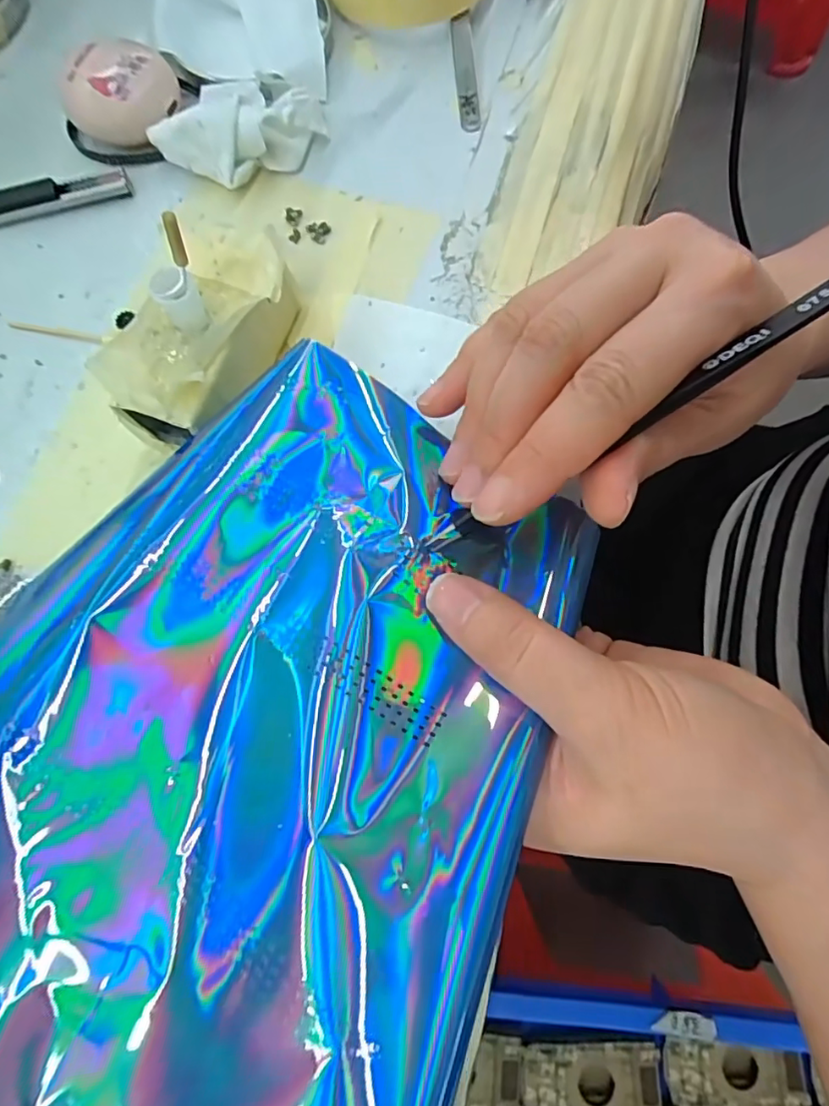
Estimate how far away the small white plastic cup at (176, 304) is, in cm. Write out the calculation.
Edges: (166, 267), (192, 334)
Real size ≈ 2.4 cm
Size in pixels = sqrt((192 - 166)^2 + (334 - 267)^2) = 72 px
Focal length ≈ 540 px
Distance = focal length * real size / size in pixels = 540 * 2.4 / 72 = 18.0 cm
